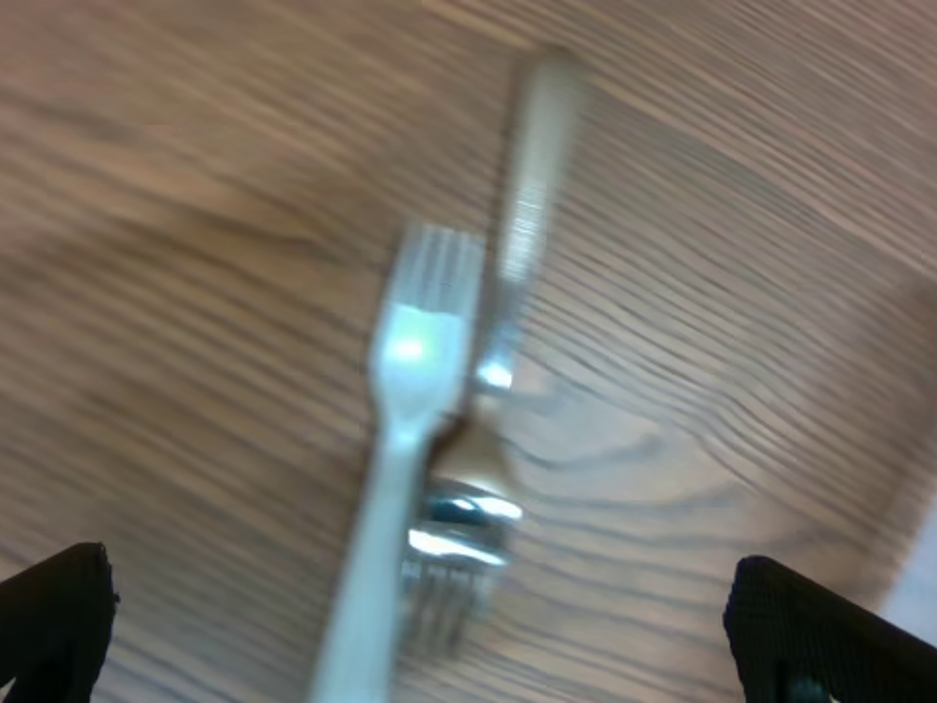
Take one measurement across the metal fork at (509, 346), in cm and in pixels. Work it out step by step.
Real span ≈ 18.6 cm
Edge pixels: (433, 653), (579, 65)
Span in the image = √((579 − 433)² + (653 − 65)²) = 606 px
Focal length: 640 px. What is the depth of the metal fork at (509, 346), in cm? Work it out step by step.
Distance from the camera = focal length × real span / span in the image = 640 × 18.6 / 606 = 19.6 cm
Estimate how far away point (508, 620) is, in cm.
19.0
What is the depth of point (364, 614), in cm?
18.5
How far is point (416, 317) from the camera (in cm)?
19.0
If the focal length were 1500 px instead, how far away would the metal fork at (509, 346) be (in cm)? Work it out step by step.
Distance from the camera = focal length × real span / span in the image = 1500 × 18.6 / 606 = 46.0 cm
